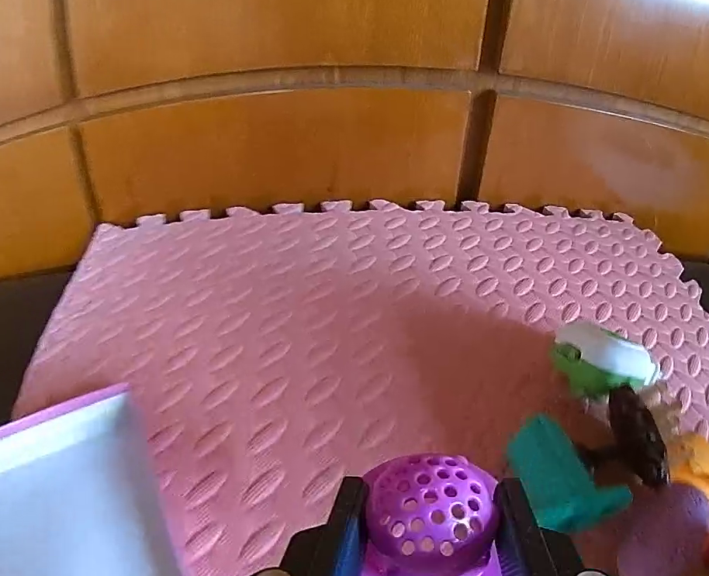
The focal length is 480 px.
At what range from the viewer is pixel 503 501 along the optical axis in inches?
3.71

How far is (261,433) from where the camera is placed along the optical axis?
26.0cm

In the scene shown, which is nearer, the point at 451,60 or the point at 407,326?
the point at 407,326

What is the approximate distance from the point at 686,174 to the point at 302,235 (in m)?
0.442

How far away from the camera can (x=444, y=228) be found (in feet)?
1.417

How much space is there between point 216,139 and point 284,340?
0.707ft

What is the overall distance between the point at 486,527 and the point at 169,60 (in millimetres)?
420

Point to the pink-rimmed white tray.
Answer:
(22, 522)

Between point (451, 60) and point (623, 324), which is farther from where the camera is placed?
point (451, 60)

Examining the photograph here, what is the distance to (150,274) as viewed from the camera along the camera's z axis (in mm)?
374

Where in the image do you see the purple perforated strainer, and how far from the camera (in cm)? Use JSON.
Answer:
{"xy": [431, 526], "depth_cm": 9.1}

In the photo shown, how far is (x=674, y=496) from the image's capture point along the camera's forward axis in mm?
195

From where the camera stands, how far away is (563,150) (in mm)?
442

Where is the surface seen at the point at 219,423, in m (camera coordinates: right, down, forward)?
(-0.081, 0.076, 0.264)

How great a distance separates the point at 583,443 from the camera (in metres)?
0.253

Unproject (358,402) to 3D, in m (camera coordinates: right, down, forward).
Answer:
(0.002, 0.068, 0.278)

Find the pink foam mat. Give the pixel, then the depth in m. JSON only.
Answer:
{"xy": [356, 321], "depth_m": 0.333}

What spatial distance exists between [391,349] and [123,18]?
362 millimetres

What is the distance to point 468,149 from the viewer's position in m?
0.443

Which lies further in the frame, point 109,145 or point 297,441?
point 109,145
